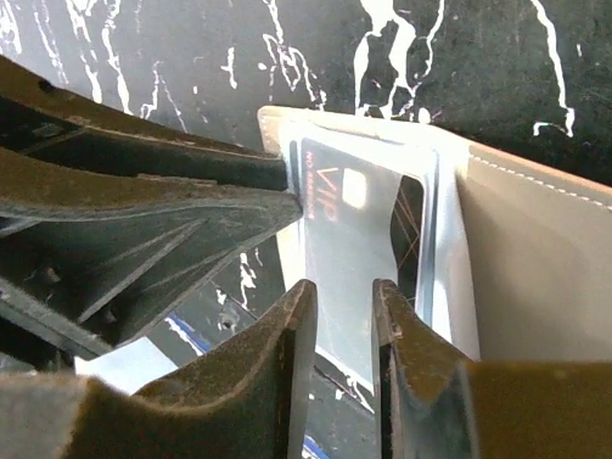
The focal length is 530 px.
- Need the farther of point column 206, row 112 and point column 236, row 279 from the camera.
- Point column 236, row 279, it's more distant.
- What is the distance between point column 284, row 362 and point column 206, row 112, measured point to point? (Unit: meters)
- Somewhere around 0.153 meters.
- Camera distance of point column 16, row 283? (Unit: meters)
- Somewhere near 0.147 meters.
